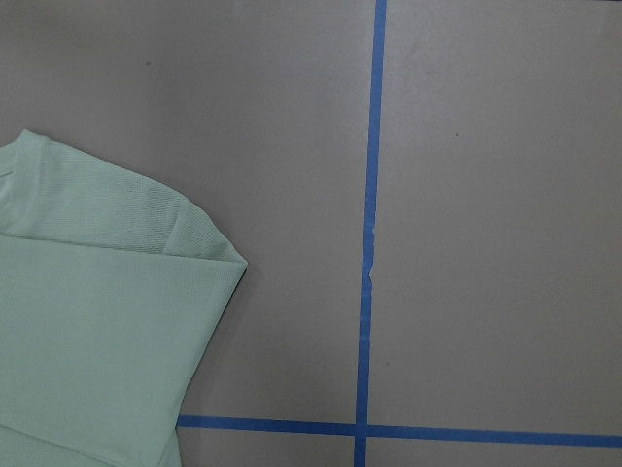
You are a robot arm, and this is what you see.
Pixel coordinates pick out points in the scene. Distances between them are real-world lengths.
**Question:** So how far is point x=444, y=194 from point x=475, y=252? Roughly is fine.
**Answer:** 0.06 m

**Question:** Length of the straight line joining point x=373, y=389 and point x=275, y=351?
A) 0.05 m
B) 0.09 m
**Answer:** B

**Question:** How far is it from point x=184, y=394 over to point x=317, y=389?
A) 0.11 m
B) 0.03 m
C) 0.05 m
D) 0.01 m
**Answer:** A

**Question:** Tell me the distance from the camera to point x=444, y=194.
A) 0.79 m
B) 0.41 m
**Answer:** B

**Question:** Range to point x=475, y=252?
A) 0.27 m
B) 0.40 m
**Answer:** B

